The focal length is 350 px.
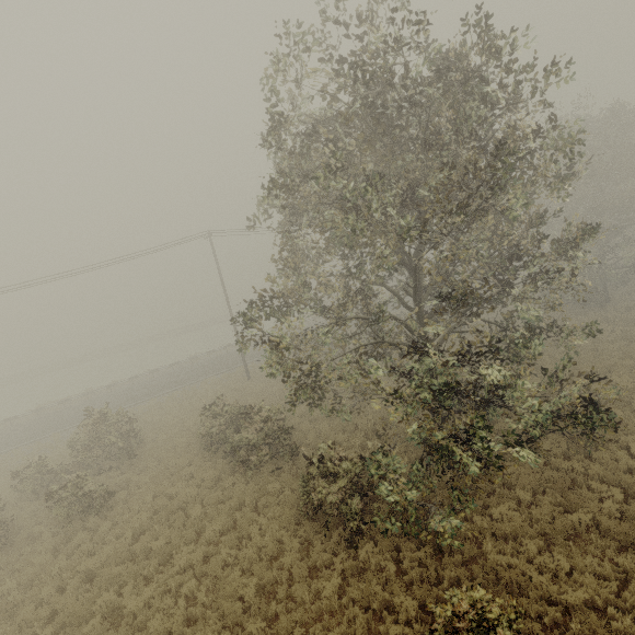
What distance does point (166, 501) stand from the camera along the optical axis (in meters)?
15.1

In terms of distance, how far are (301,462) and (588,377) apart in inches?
438

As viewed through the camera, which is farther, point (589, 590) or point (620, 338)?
point (620, 338)

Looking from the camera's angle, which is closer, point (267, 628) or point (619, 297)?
point (267, 628)

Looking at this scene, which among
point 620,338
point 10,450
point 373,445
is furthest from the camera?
point 10,450

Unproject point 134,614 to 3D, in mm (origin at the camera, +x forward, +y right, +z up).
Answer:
(10284, -5402, -8786)

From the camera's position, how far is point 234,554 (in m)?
11.6

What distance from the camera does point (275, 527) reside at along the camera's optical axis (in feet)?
39.8

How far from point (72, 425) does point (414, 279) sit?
2967 cm

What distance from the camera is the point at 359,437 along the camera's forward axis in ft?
52.6

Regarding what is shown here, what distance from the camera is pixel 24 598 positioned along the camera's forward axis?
11865 mm

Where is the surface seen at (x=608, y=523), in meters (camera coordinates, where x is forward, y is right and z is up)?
(9.11, 7.80, -5.55)

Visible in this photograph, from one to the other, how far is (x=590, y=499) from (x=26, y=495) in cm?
2558

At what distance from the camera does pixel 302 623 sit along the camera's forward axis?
29.5ft

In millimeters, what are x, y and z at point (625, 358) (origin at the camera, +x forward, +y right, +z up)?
(17222, 15502, -2089)

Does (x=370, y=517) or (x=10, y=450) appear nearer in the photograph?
(x=370, y=517)

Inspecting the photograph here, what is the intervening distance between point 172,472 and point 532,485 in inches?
628

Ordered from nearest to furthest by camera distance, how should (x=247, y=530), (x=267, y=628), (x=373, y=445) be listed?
1. (x=267, y=628)
2. (x=247, y=530)
3. (x=373, y=445)

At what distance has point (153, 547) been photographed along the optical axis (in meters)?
12.4

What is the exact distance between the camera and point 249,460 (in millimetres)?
16412

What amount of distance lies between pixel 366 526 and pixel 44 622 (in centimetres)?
1051

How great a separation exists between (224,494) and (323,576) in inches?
238
